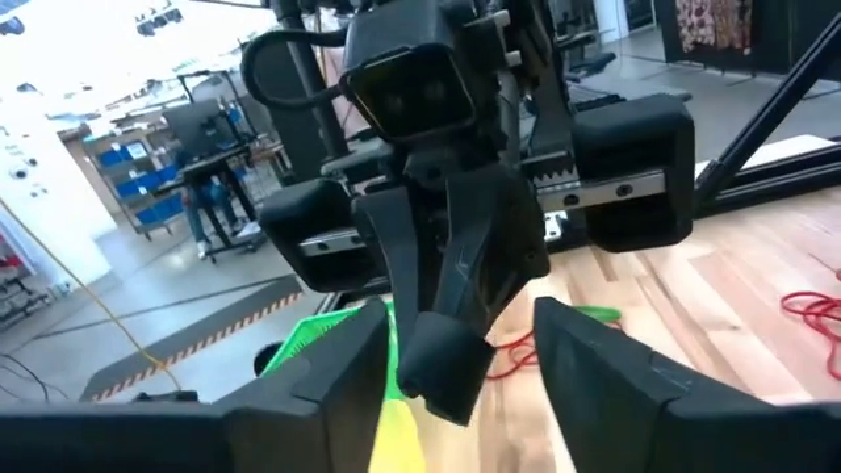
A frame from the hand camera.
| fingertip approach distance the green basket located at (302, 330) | 340 millimeters |
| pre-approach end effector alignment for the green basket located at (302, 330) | left: 155 millimeters; down: 217 millimeters |
